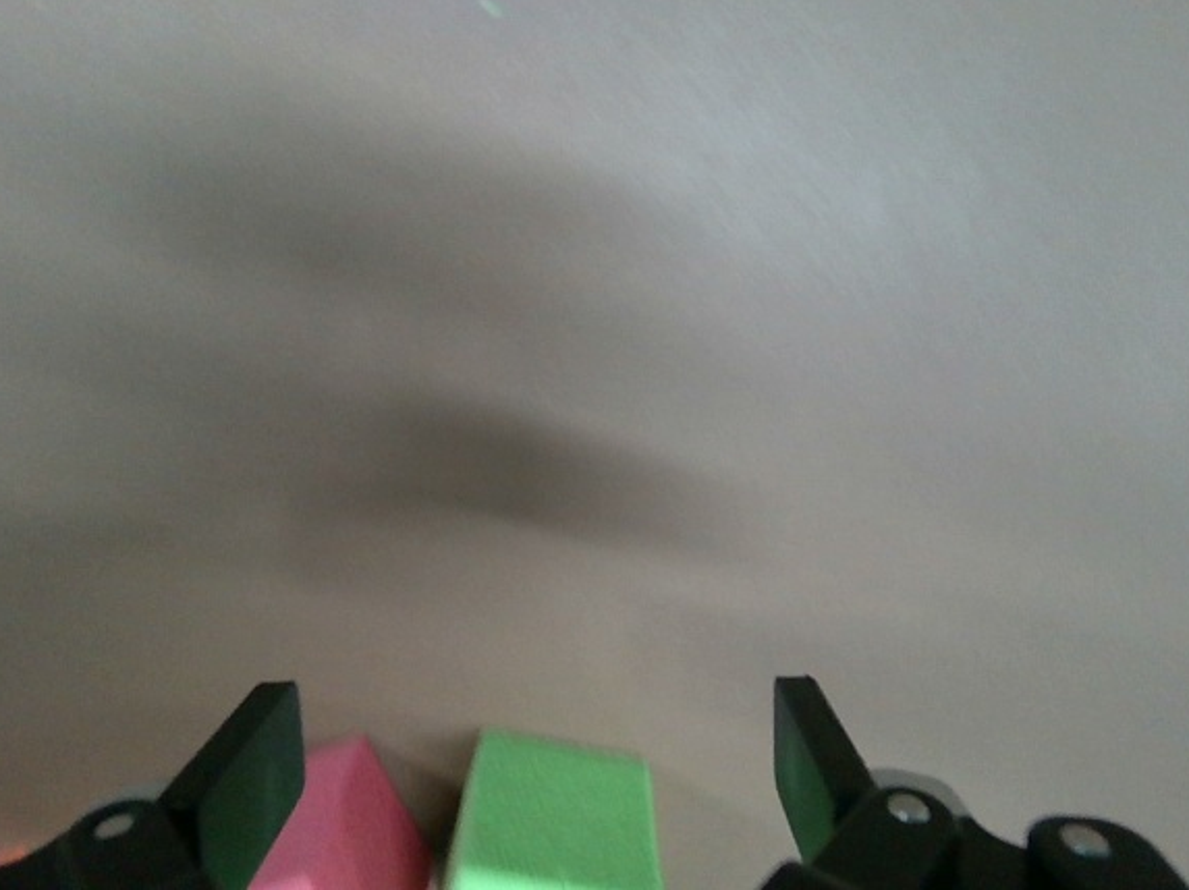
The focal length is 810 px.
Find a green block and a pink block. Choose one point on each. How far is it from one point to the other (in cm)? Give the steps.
Green block: at (557, 816), depth ≈ 24.4 cm
Pink block: at (349, 837), depth ≈ 24.7 cm
Offset in the image plane ≈ 6.5 cm
Depth offset = 24.7 - 24.4 = 0.3 cm
Distance = √(offset in the image plane² + depth offset²) = √(6.5² + 0.3²) = 6.5 cm
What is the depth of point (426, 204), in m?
0.23
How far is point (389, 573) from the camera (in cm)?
25.6
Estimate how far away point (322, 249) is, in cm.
22.9
